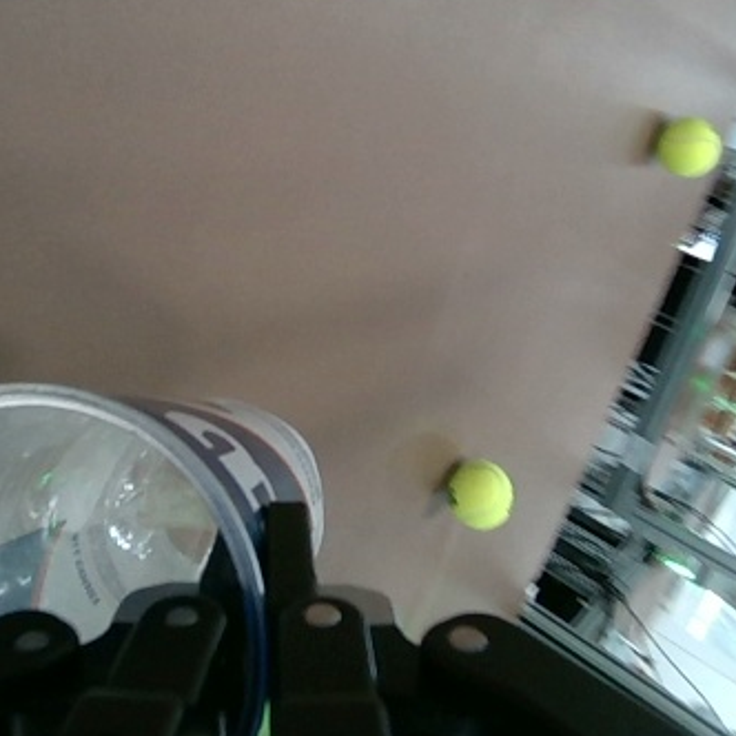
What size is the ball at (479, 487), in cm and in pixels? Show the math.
True size ≈ 7.0 cm
Edge pixels: (479, 460), (479, 528)
Size in the image = 528 − 460 = 68 px
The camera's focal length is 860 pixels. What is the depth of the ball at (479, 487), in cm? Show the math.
Depth = focal length × true size / size in the image = 860 × 7.0 / 68 = 88.5 cm
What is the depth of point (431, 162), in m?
0.583
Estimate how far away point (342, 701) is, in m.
0.094
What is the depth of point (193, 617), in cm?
11.8
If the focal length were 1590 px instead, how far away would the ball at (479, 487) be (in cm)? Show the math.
Depth = focal length × true size / size in the image = 1590 × 7.0 / 68 = 163.7 cm
